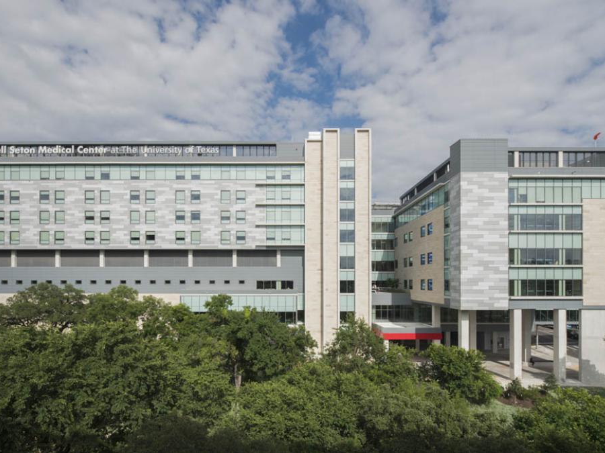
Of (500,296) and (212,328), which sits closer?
(212,328)

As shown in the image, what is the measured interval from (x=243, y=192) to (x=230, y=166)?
5.23 m

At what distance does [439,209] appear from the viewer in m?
55.5

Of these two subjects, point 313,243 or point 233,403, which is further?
point 313,243

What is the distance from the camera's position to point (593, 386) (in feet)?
159

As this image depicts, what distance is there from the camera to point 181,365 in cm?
2699

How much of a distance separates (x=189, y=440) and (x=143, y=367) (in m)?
8.33

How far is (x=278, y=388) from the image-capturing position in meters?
25.6

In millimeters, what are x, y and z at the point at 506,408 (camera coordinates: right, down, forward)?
(22069, 19820, 38457)

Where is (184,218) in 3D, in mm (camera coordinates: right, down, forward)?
(-21102, -1435, 59963)

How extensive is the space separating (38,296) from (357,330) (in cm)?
4124

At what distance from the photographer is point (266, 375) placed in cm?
3716

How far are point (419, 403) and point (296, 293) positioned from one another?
1496 inches

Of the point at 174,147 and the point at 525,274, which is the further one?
the point at 174,147

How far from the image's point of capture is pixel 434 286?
56.6 meters

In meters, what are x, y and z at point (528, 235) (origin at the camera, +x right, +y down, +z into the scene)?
(31.68, 1.32, 49.92)

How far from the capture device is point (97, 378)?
2228 centimetres

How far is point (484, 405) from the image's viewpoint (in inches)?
1483

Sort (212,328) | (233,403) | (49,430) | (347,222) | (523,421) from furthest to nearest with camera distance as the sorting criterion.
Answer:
(347,222) > (212,328) > (233,403) > (523,421) > (49,430)

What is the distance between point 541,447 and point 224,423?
19578 mm

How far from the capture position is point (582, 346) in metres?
49.4

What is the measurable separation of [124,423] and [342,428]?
14.7 meters

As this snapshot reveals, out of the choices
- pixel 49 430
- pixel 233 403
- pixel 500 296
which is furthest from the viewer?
pixel 500 296
